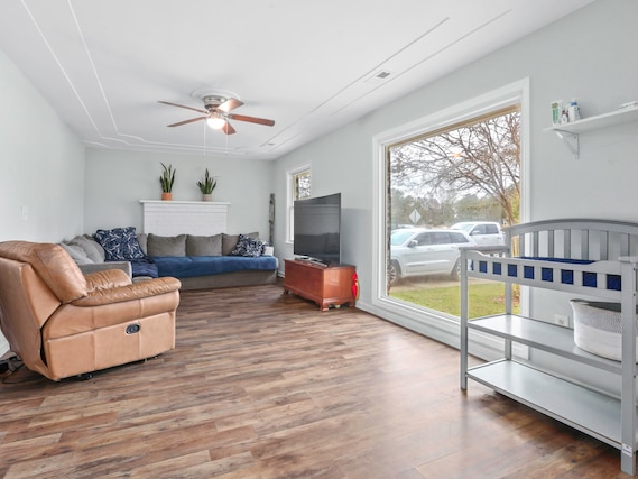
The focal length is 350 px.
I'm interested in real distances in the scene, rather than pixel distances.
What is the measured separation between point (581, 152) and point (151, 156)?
659cm

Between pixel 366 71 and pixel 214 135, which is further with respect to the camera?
pixel 214 135

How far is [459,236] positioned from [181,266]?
424cm

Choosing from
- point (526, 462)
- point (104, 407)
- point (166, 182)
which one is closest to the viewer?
point (526, 462)

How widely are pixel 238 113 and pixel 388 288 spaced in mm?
2880

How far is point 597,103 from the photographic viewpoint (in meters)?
2.17

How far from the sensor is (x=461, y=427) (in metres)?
1.89

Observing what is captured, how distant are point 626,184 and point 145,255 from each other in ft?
20.5

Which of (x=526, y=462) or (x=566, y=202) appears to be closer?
(x=526, y=462)

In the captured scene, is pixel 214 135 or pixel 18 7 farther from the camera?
pixel 214 135

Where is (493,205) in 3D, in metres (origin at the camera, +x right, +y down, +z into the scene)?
(1.47, -0.28, 2.98)

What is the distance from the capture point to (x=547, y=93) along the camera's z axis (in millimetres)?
2437

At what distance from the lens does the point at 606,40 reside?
213cm

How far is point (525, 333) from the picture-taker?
81.8 inches

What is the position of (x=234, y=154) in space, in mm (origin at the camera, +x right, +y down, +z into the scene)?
(-1658, -1674, 6852)

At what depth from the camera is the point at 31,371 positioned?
2.50 meters

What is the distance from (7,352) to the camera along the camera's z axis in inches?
113

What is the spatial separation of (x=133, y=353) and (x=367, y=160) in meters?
3.21

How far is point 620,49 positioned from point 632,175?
74 cm

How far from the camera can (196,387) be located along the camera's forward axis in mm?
2328

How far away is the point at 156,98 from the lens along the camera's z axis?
381 centimetres

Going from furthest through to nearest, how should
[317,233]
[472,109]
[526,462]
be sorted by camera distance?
1. [317,233]
2. [472,109]
3. [526,462]

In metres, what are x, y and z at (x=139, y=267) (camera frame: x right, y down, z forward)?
(-2.59, 0.41, 5.01)
